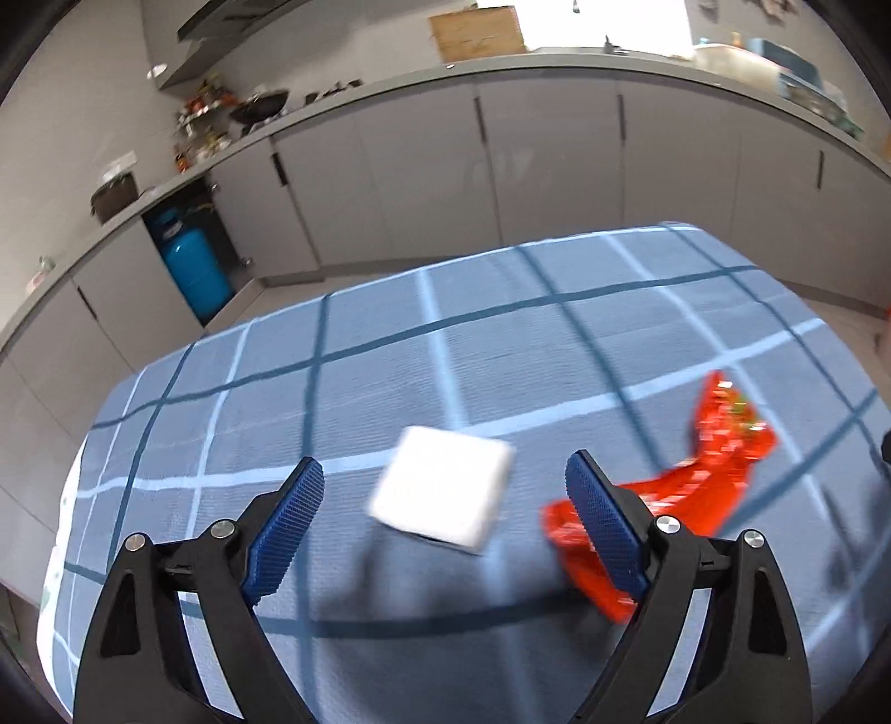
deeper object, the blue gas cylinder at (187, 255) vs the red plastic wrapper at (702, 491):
The blue gas cylinder.
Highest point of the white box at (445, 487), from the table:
28 mm.
